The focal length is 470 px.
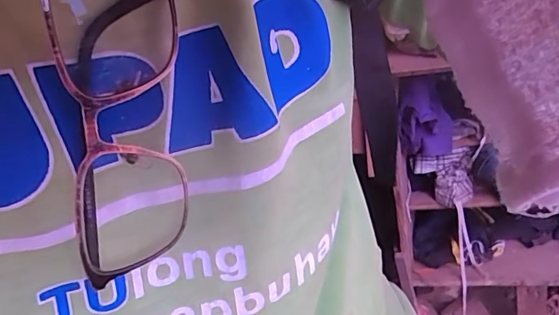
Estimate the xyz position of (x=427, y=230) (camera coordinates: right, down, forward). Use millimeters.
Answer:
(417, 204, 1274)

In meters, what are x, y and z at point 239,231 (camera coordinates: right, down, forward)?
(-0.018, 0.034, 0.219)

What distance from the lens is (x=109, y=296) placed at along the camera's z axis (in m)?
0.220

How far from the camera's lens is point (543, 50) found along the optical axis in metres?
0.075

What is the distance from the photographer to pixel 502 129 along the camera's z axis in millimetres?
89

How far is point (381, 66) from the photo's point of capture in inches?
11.31

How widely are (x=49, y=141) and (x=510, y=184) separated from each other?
169 millimetres

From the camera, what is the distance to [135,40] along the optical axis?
0.191 meters

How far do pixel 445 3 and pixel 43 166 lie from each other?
162mm

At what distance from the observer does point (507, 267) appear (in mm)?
1183

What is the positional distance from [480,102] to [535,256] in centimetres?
130.8

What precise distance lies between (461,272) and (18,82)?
3.908 ft

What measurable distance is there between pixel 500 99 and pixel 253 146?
0.131m

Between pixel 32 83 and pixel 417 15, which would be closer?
pixel 32 83

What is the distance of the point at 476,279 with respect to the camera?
1.166m

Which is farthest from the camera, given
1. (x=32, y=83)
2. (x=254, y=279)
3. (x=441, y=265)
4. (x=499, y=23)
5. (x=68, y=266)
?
(x=441, y=265)

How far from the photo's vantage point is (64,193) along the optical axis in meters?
0.197

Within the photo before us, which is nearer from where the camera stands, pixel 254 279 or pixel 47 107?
pixel 47 107

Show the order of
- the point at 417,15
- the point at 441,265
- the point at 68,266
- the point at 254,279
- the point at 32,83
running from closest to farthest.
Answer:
the point at 32,83, the point at 68,266, the point at 254,279, the point at 417,15, the point at 441,265

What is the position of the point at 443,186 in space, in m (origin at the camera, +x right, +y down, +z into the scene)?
(0.412, 0.073, 1.128)

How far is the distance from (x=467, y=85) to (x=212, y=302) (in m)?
0.178

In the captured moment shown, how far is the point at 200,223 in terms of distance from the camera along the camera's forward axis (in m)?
0.221

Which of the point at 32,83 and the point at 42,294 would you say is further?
the point at 42,294
